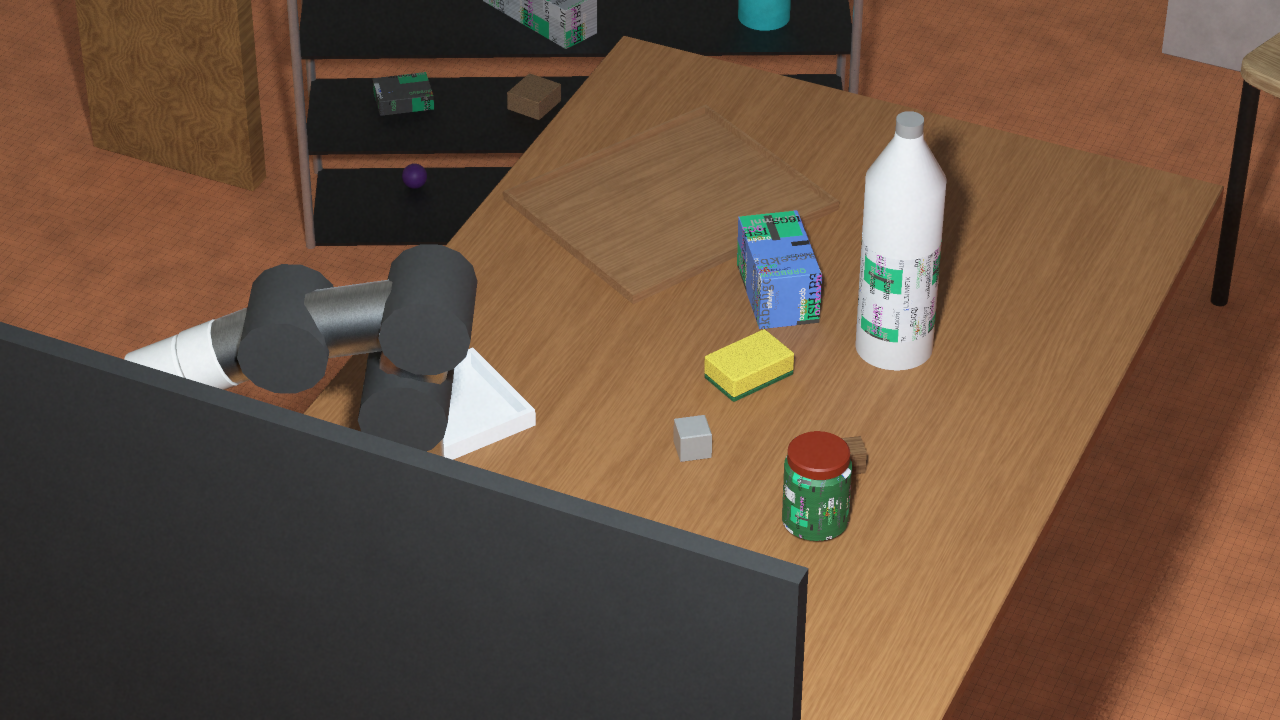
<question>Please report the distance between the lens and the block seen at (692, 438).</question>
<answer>About 3.35 metres</answer>
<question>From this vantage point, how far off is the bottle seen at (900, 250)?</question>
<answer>About 3.39 metres</answer>
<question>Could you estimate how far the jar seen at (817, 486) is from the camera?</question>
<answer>About 3.21 metres</answer>
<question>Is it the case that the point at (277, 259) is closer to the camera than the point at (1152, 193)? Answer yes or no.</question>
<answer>No</answer>
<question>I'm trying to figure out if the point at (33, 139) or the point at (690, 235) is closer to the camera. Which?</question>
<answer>The point at (690, 235)</answer>
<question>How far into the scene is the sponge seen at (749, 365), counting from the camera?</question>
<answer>About 3.45 metres</answer>
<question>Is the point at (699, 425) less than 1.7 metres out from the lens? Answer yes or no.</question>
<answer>No</answer>
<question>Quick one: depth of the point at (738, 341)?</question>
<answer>About 3.48 metres</answer>
